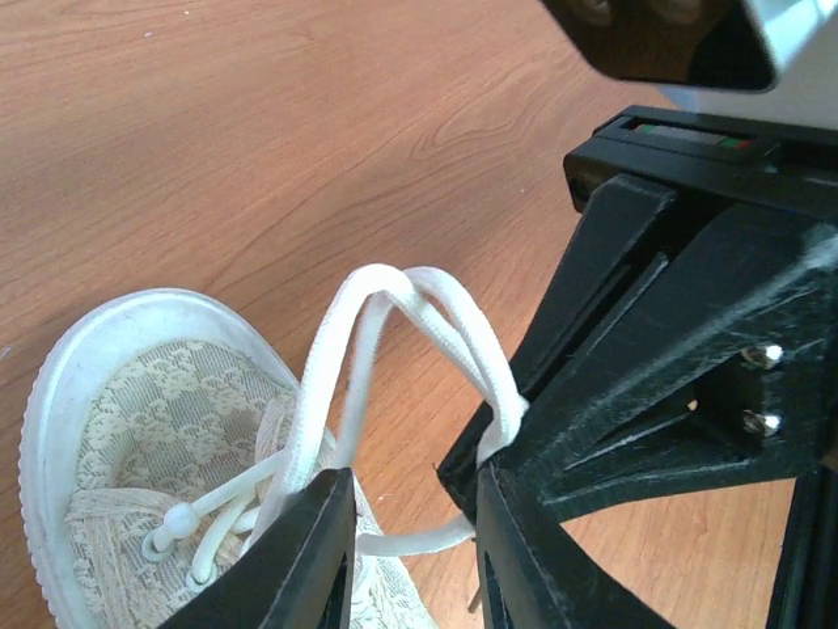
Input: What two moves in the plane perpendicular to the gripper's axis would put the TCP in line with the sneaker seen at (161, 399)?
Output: Go 8.6 centimetres to the left and 2.5 centimetres down.
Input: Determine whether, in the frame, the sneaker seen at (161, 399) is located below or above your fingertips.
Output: In the frame, the sneaker seen at (161, 399) is above the fingertips.
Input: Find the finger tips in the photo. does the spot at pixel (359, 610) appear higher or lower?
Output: In the photo, the spot at pixel (359, 610) appears lower than the finger tips.
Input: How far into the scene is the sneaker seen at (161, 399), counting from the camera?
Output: Close to 17.0 centimetres.
